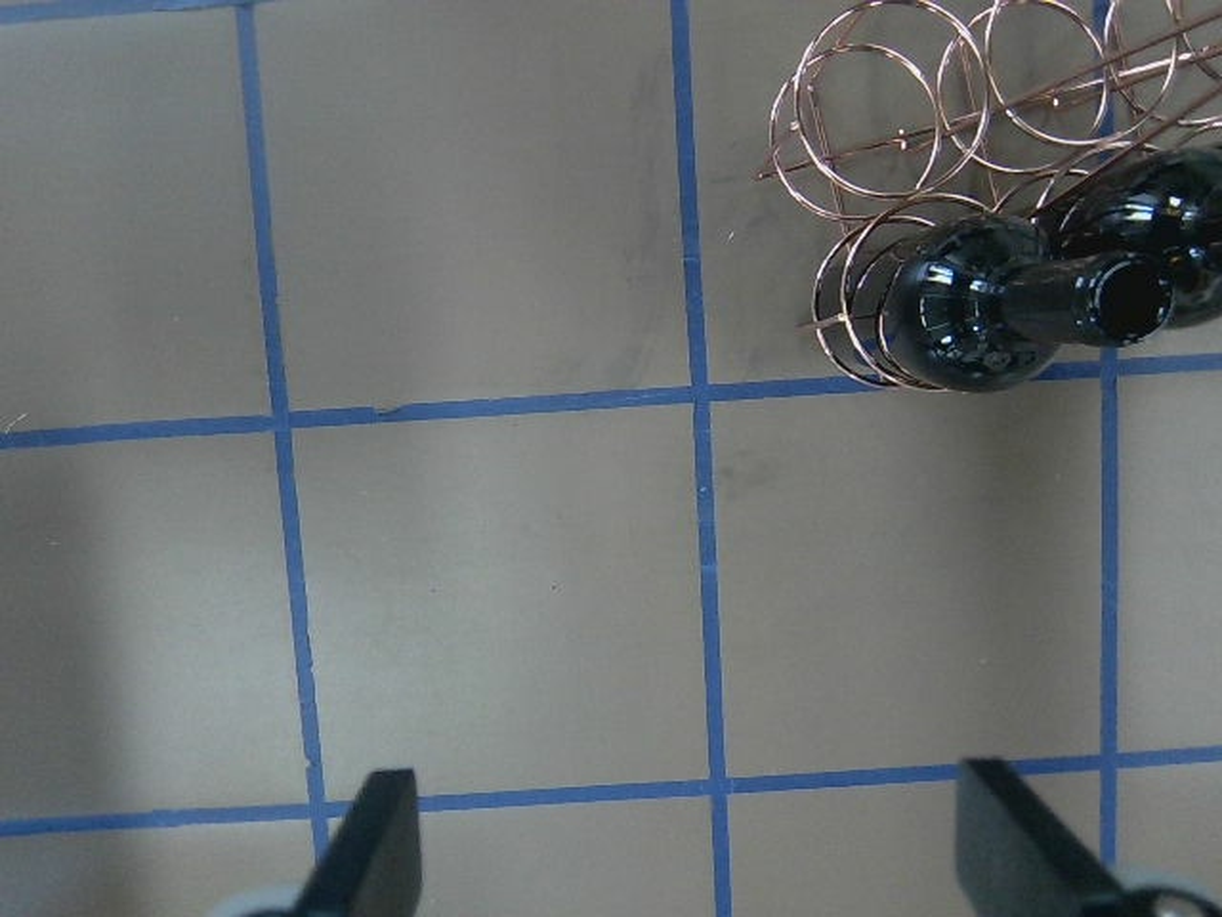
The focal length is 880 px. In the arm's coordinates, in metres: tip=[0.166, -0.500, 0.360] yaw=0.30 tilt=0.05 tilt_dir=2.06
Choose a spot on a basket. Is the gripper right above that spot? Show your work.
Basket: pixel (896, 115)
Going straight down, the gripper lands at: (643, 528)
Offset right in the image: about 0.145 m
Offset up in the image: about 0.232 m
Image right, in the arm's axes = (cos(yaw), sin(yaw)) = (cos(0.30), sin(0.30)) = (0.955, 0.296)
Image up, in the arm's axes = (-sin(yaw), cos(yaw)) = (-0.296, 0.955)
Move = offset right * image right + offset up * image up = 0.145 * (0.955, 0.296) + 0.232 * (-0.296, 0.955) = (0.070, 0.264) m
Goal = tip + move = (0.166, -0.500) + (0.070, 0.264) = (0.236, -0.236) m
Distance to move = sqrt(0.070^2 + 0.264^2) = 0.273 m
Lined up (within 0.02 m)? 0.273 >= 0.02, so no
